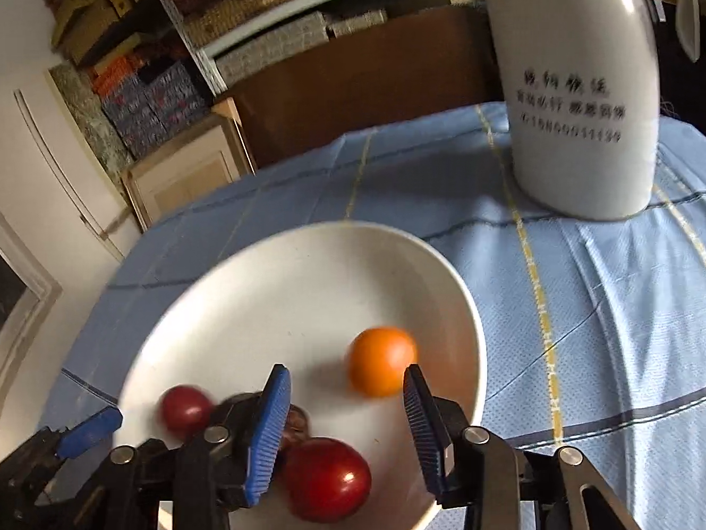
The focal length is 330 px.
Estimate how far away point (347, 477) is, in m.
0.114
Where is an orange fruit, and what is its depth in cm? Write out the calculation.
Position in the image: (382, 362)
Edges: (382, 326), (382, 397)
Size in the image = 397 - 326 = 71 px
True size ≈ 3.6 cm
Distance = focal length * true size / size in the image = 330 * 3.6 / 71 = 16.7 cm
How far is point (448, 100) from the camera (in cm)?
81.9
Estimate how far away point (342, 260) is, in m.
0.241
